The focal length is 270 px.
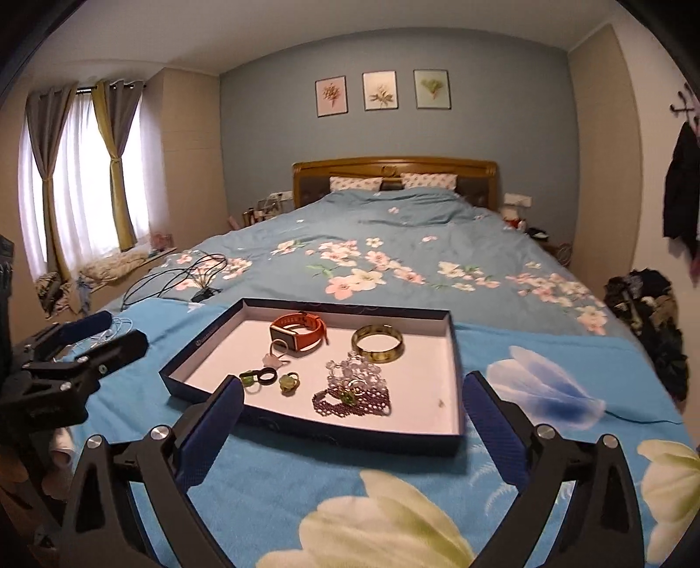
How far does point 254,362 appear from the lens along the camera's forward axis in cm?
29.8

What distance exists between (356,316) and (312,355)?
0.261 ft

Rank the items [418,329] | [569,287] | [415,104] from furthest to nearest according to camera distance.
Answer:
1. [415,104]
2. [569,287]
3. [418,329]

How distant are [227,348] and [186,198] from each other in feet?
8.461

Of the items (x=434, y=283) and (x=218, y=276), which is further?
(x=218, y=276)

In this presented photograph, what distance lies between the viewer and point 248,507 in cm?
14.2

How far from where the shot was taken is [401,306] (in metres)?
0.542

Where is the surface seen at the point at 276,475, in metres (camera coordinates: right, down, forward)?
(-0.058, 0.134, 0.171)

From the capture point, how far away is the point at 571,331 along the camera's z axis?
0.433 metres

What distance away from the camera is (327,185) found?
2.198m

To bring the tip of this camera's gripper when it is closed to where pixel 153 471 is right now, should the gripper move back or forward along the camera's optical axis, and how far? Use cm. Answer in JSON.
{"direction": "back", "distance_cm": 8.5}

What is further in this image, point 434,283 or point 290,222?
point 290,222

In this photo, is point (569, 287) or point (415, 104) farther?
point (415, 104)

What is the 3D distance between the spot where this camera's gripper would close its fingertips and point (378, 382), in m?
0.137

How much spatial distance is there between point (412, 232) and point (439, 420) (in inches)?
42.36

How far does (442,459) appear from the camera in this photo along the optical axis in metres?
0.176

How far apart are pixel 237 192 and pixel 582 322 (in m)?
3.088

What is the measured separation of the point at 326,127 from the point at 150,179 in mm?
1800

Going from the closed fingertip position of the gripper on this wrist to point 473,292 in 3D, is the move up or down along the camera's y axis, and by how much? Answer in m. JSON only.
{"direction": "up", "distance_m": 0.063}

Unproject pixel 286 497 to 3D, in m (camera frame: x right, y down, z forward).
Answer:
(-0.047, 0.142, 0.154)

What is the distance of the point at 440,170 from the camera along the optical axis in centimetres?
191.2

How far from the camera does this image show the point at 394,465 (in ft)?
0.582

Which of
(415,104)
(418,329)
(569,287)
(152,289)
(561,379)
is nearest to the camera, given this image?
(561,379)

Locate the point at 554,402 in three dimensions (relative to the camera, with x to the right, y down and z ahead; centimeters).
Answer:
(20.4, 10.0, 19.9)

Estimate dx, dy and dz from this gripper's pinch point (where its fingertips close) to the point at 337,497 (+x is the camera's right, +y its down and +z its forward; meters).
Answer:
(-0.011, 0.102, 0.026)

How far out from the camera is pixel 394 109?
1.844 metres

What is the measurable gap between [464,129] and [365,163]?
92.6cm
